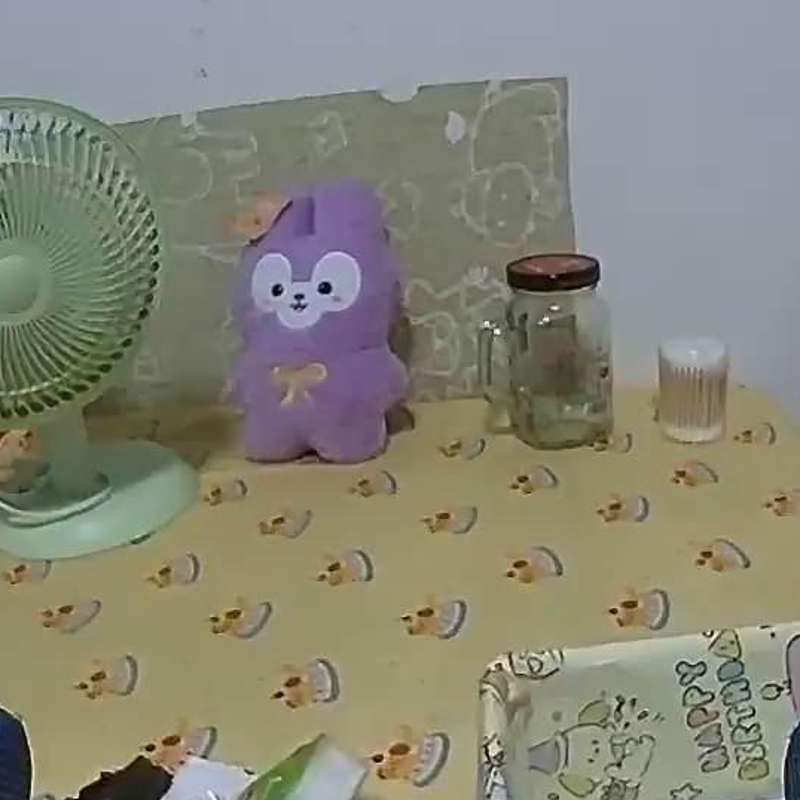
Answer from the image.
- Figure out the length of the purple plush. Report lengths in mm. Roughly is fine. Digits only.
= 221
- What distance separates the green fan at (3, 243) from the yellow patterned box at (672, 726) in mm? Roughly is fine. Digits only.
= 444
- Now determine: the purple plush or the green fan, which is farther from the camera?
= purple plush
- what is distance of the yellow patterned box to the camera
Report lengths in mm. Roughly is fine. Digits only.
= 322
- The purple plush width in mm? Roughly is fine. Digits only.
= 121
